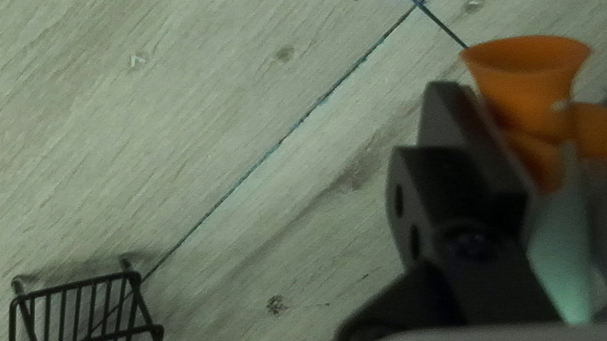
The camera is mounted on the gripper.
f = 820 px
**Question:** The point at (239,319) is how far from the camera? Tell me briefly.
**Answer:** Close to 46.4 cm.

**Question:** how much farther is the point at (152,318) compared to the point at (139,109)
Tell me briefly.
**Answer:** About 10.5 cm further away.

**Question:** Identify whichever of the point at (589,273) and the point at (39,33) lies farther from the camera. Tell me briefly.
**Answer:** The point at (39,33), I'd say.

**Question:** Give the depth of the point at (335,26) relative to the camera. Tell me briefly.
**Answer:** About 33.8 cm from the camera.

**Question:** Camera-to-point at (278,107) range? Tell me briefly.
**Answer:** Approximately 35.5 cm.

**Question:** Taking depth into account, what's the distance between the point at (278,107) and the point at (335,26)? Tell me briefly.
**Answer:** About 4.3 cm.

